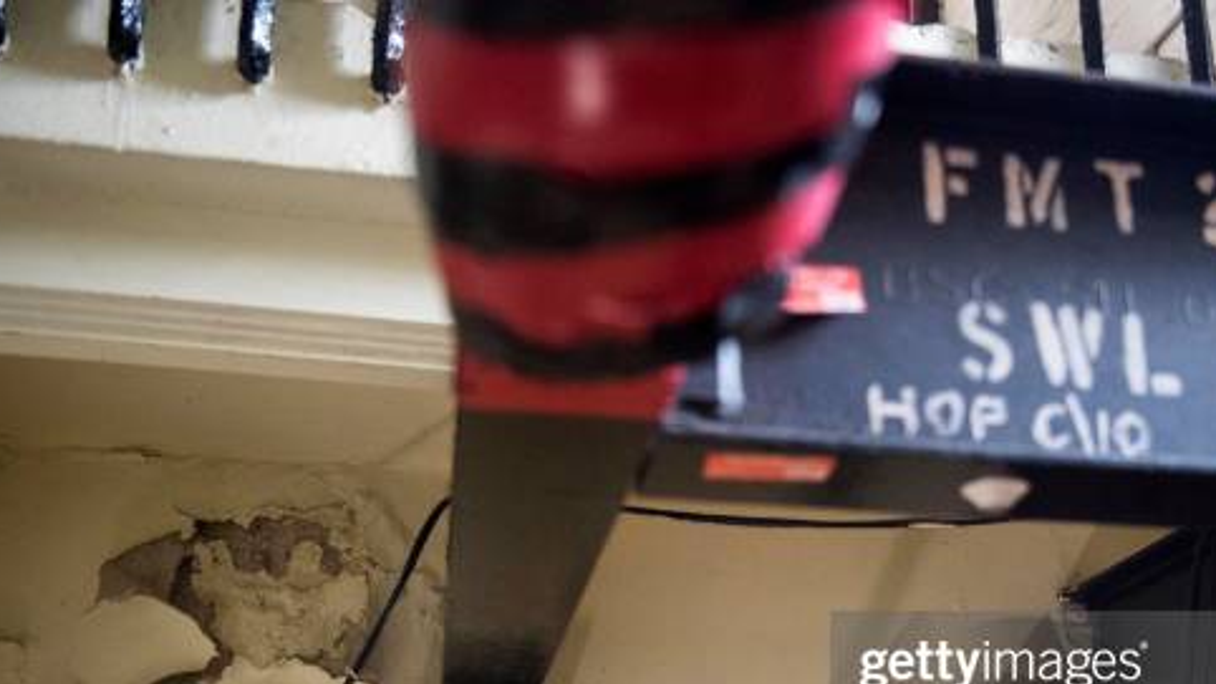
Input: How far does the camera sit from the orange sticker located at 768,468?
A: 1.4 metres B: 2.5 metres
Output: A
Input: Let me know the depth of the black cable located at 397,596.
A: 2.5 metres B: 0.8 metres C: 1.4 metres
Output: A
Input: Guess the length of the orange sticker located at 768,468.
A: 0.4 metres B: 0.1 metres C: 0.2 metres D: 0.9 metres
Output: B
